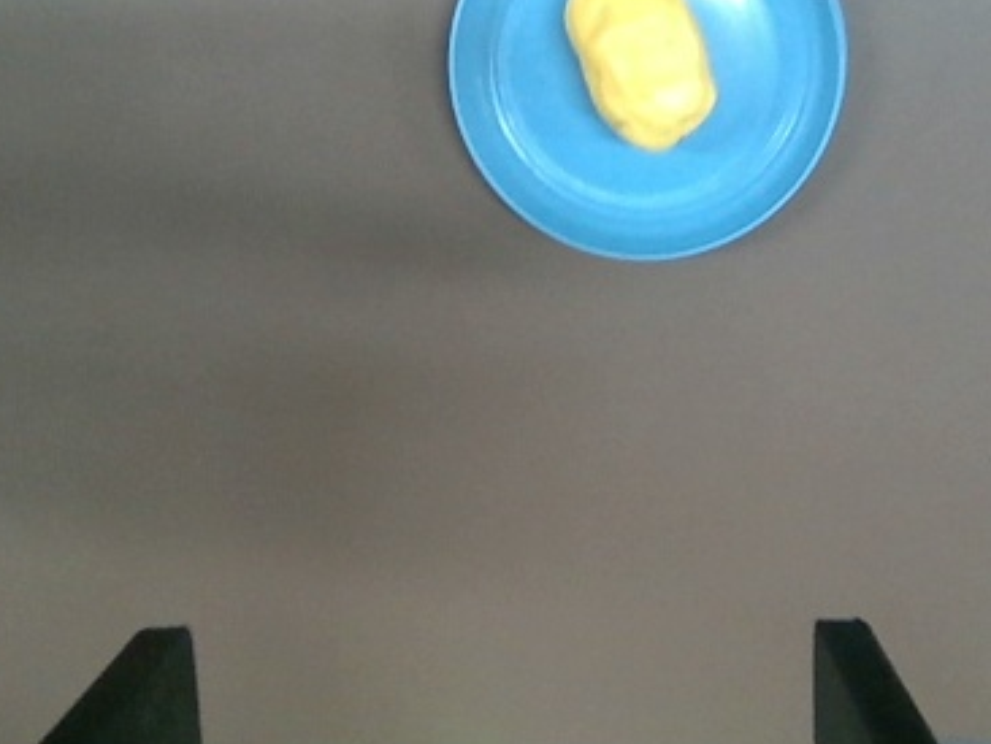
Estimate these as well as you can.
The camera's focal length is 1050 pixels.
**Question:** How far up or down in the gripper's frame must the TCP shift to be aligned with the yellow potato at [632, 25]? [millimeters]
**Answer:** Up by 129 mm

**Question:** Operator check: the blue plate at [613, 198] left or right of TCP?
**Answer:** Right

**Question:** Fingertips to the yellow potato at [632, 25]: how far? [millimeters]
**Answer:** 363 mm

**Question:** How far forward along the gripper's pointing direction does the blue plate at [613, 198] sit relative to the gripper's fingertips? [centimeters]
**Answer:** 39.6 cm

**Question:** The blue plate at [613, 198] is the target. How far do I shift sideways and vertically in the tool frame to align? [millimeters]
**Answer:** Right by 34 mm; up by 46 mm

